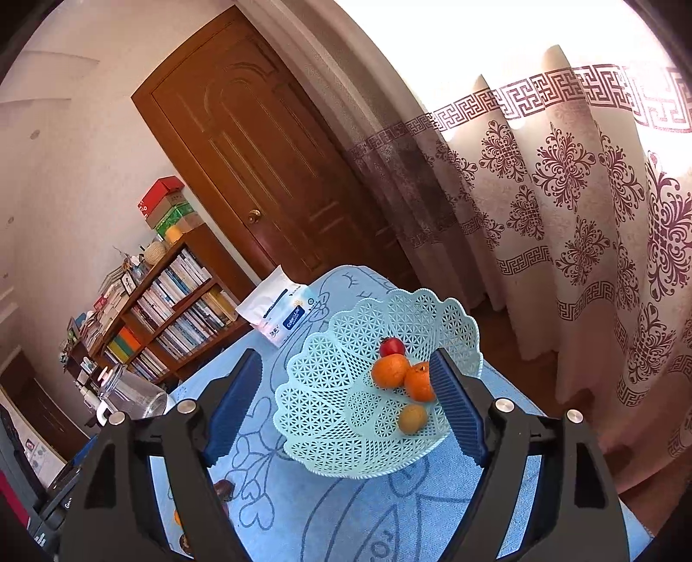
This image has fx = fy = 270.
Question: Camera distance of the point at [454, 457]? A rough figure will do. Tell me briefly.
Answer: It's about 17 centimetres away.

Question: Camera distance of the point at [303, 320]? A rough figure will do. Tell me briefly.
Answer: It's about 50 centimetres away.

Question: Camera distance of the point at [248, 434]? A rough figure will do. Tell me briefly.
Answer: It's about 33 centimetres away.

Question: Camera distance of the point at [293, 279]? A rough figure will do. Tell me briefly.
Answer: It's about 148 centimetres away.

